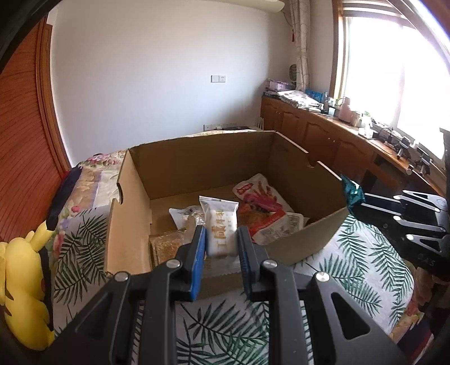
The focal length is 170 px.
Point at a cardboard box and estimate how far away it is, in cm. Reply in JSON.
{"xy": [132, 219], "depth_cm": 20.5}
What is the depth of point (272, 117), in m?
1.89
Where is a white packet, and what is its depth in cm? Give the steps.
Pixel: (220, 225)
Edge pixels: (205, 226), (237, 227)
Span in pixels = √((237 − 205)² + (227 − 226)²) = 32 px
Actual span ≈ 2.3 cm
Depth = focal length × actual span ÷ span in pixels = 170 × 2.3 ÷ 32 = 12.2 cm
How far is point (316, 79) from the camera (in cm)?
148.3
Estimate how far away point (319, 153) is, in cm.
137.5
